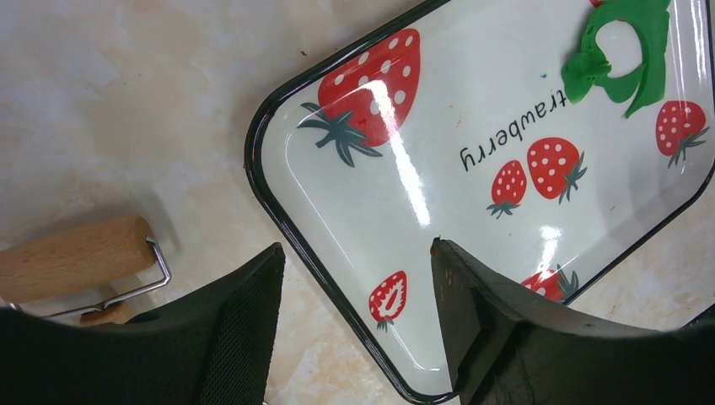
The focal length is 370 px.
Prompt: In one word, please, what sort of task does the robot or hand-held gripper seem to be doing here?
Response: Manipulation

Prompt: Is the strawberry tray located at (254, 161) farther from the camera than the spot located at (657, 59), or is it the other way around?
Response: The spot located at (657, 59)

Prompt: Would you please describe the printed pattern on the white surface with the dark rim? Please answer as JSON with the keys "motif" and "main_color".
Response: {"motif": "strawberries", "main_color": "red"}

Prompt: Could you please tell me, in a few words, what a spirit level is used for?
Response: Checking whether surfaces are level

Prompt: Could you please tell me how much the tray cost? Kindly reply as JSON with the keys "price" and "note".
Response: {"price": null, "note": "I'm sorry, but the photo doesn't show what the tray cost."}

